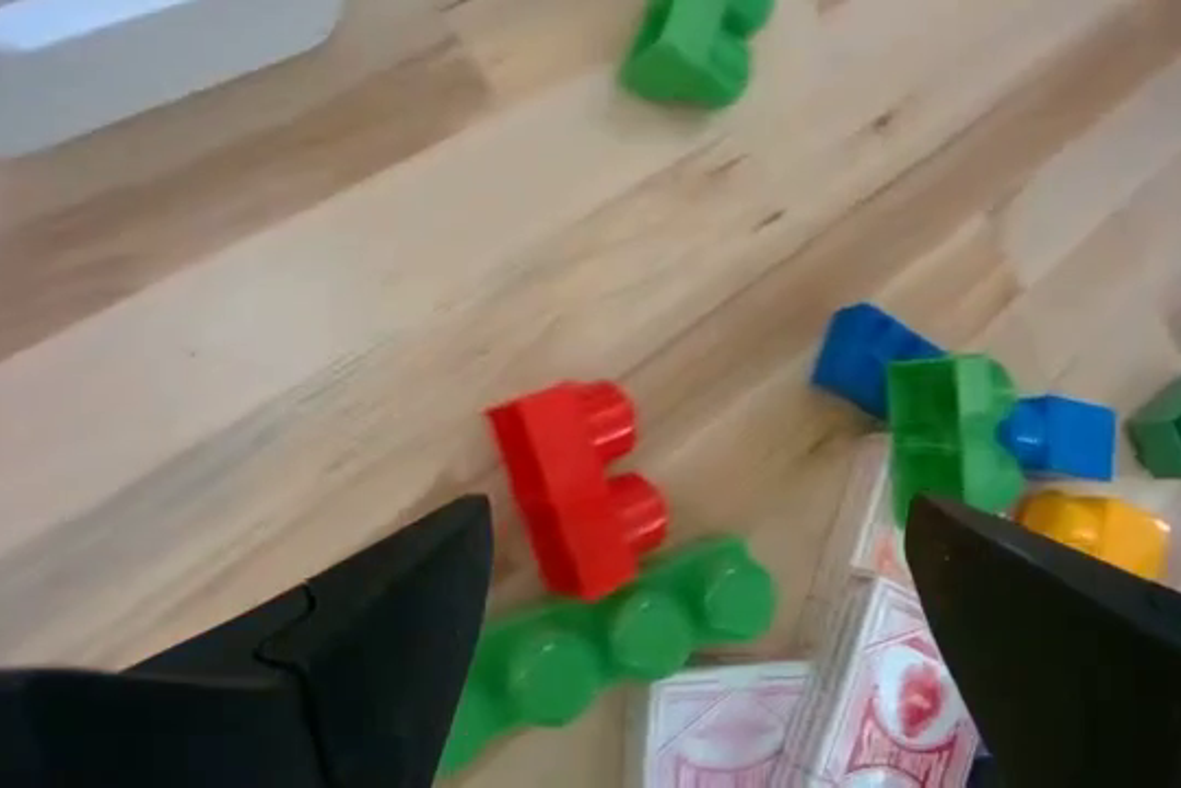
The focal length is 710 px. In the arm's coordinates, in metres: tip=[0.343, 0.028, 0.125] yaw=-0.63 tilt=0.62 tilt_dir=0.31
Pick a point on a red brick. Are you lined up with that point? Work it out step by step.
Red brick: pixel (578, 482)
Where the gripper would land if it went straight down: (540, 514)
Offset right in the picture ≈ 0.010 m
Offset up in the picture ≈ 0.010 m
Picture right, in the arm's axes = (cos(yaw), sin(yaw)) = (cos(-0.63), sin(-0.63)) = (0.808, -0.589)
Picture up, in the arm's axes = (-sin(yaw), cos(yaw)) = (0.589, 0.808)
Move = offset right × picture right + offset up × picture up = 0.010 × (0.808, -0.589) + 0.010 × (0.589, 0.808) = (0.014, 0.002) m
Goal = tip + move = (0.343, 0.028) + (0.014, 0.002) = (0.357, 0.030) m
Distance to move = √(0.014² + 0.002²) = 0.014 m
Lined up (within 0.02 m)? 0.014 < 0.02, so yes
